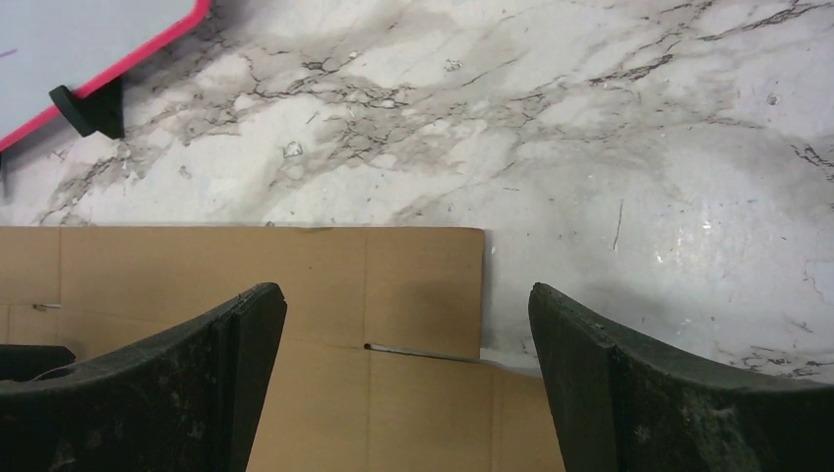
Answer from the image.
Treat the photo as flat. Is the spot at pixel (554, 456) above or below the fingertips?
below

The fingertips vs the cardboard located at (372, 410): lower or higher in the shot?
higher

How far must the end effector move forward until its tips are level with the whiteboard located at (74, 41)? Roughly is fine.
16cm

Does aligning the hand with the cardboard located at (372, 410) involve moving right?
no

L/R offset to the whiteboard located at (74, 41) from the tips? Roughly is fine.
left by 19cm

